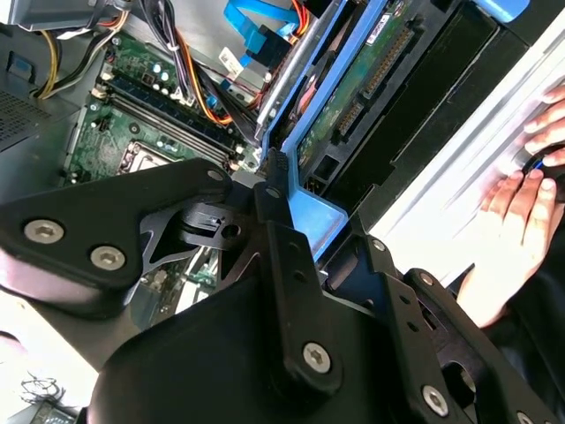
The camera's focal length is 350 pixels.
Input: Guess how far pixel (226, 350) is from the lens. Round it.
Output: 7 cm
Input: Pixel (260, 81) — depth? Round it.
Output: 30 cm
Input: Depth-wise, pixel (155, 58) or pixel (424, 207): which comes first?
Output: pixel (155, 58)
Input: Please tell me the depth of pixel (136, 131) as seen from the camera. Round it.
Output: 37 cm
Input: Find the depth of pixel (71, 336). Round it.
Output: 6 cm
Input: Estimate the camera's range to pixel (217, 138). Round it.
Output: 36 cm
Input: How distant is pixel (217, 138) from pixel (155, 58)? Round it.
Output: 9 cm
